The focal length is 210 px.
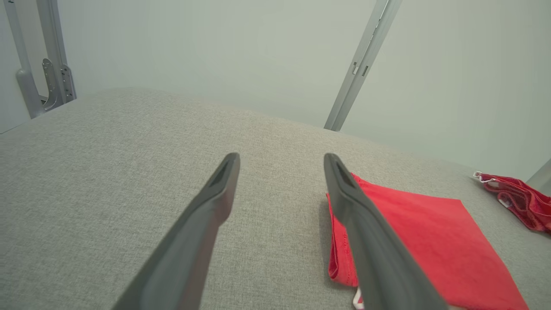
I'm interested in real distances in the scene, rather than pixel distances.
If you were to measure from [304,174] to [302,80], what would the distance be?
1.450 ft

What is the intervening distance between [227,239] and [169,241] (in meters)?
0.146

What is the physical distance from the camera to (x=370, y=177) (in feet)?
1.128

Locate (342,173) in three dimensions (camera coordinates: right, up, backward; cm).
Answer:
(3.0, -1.1, -9.5)

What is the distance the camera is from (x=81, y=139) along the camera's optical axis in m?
0.251

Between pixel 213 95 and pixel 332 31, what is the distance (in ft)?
1.338

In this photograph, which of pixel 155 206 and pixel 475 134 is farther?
pixel 475 134

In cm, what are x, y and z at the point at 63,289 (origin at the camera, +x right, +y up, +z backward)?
(-15.1, -10.0, -13.8)

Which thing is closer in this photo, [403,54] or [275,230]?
[275,230]

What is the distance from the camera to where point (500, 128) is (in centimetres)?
72.6

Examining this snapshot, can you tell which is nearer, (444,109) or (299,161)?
(299,161)

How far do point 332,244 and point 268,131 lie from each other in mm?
223

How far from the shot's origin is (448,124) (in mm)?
724

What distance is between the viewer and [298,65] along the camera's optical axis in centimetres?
63.8

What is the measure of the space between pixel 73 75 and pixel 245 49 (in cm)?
56.8

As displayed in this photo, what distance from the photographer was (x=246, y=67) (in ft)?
2.107

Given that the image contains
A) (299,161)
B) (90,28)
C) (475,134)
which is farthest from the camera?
(475,134)

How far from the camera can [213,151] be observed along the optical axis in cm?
29.2

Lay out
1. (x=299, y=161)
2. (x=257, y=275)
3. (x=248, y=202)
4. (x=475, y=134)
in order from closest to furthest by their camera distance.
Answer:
(x=257, y=275) < (x=248, y=202) < (x=299, y=161) < (x=475, y=134)

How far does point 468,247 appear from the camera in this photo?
0.782 ft

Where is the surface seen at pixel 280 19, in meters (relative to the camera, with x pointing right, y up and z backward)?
(0.012, 0.352, -0.569)

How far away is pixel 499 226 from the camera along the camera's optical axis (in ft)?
1.080

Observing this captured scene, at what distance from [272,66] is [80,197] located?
565mm
